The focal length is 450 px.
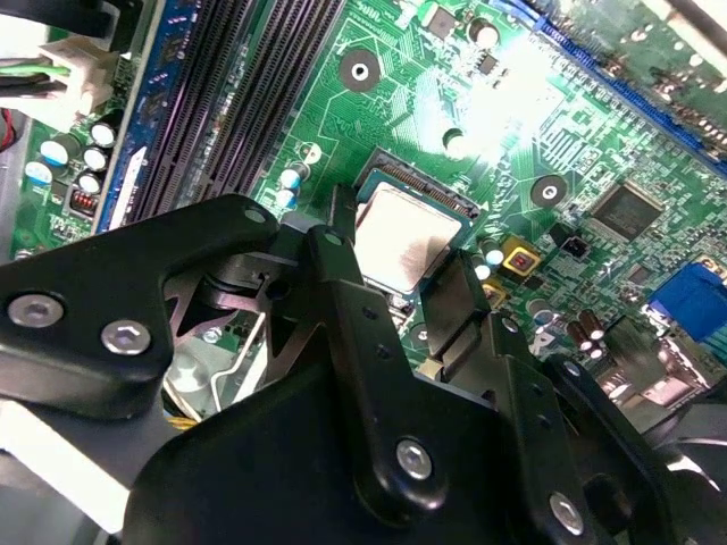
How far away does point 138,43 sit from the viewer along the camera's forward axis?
0.123m

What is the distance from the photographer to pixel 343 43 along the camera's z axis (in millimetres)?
127

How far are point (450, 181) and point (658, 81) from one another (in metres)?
0.068

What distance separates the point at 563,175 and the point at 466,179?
1.29 inches

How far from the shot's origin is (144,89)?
10.6 centimetres

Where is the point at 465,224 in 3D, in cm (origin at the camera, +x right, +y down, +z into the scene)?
(3.4, -1.5, 14.7)

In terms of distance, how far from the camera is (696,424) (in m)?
0.137

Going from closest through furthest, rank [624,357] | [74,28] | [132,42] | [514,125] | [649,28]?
[649,28] < [74,28] < [132,42] < [514,125] < [624,357]

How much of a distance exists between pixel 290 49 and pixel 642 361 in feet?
0.543

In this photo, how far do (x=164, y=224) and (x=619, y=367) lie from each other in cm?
19.0

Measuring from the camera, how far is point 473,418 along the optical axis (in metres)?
0.086

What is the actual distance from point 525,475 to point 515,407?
0.055 ft

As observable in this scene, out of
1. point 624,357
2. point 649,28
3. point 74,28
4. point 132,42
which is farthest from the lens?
point 624,357

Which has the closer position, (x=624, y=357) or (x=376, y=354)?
(x=376, y=354)

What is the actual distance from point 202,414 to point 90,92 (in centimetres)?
14.3

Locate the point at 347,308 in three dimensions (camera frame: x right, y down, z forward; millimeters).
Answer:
(-3, 7, 85)

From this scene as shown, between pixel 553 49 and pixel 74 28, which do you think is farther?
pixel 553 49

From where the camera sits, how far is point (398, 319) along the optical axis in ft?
0.589

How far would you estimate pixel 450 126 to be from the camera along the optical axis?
141 millimetres

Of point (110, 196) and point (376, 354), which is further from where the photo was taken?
point (110, 196)

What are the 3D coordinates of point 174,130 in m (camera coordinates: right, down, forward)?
(-0.057, -0.042, 0.134)

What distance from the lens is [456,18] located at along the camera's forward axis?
12.4cm

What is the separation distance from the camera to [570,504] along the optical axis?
7.0 cm
